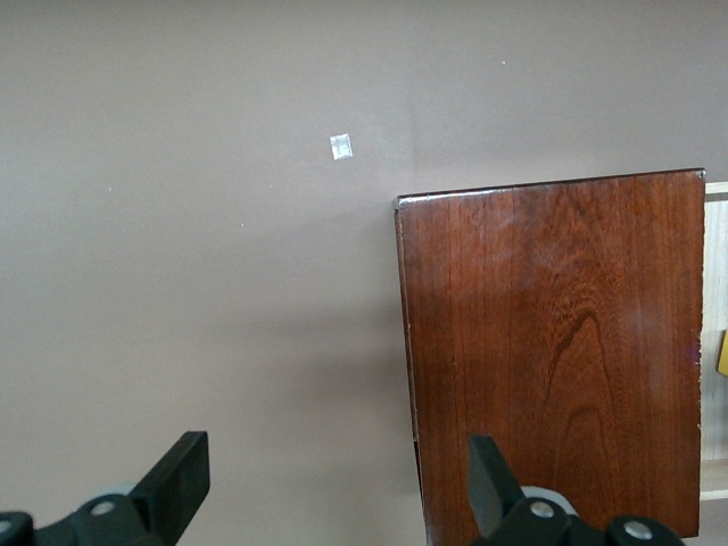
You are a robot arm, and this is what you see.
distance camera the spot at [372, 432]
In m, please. 0.625m
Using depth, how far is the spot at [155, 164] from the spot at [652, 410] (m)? 0.628m
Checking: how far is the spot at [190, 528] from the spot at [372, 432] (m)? 0.314m
